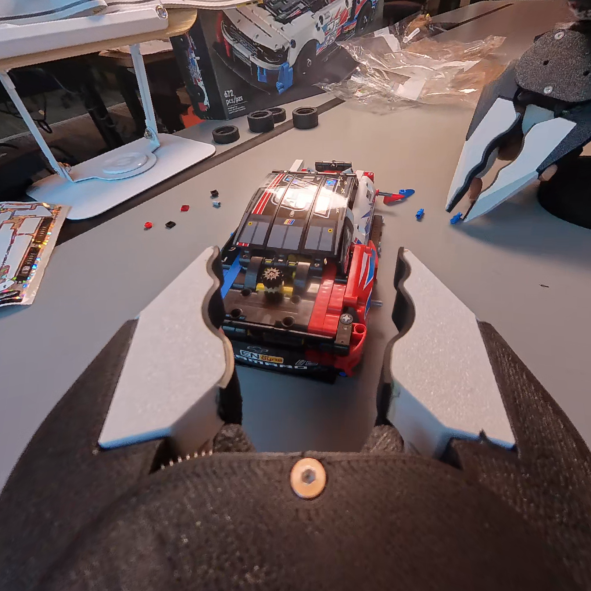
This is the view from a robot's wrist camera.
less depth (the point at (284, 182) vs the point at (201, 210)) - the point at (284, 182)
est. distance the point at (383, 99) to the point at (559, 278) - 17.1 inches
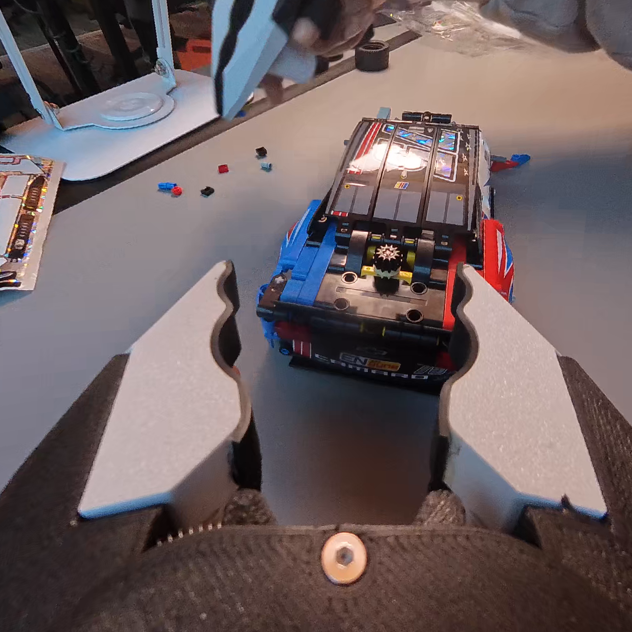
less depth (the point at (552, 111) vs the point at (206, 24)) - the point at (552, 111)
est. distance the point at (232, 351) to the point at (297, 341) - 2.9 inches
